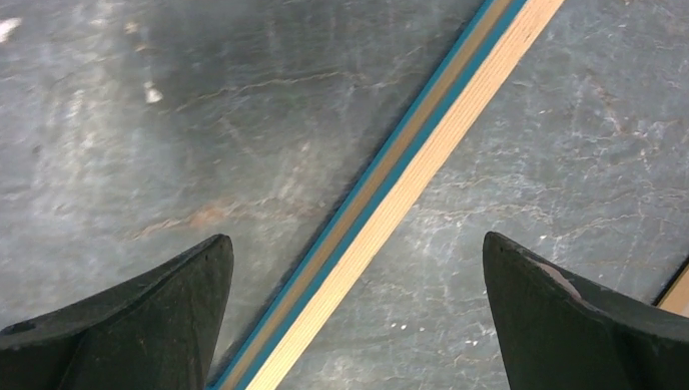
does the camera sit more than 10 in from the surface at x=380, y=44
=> Nope
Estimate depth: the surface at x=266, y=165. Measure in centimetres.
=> 19.1
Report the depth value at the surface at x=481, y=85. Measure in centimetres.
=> 17.9
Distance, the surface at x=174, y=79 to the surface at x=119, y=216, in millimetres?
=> 62
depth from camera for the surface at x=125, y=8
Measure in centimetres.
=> 15.1
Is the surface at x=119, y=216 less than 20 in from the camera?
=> Yep
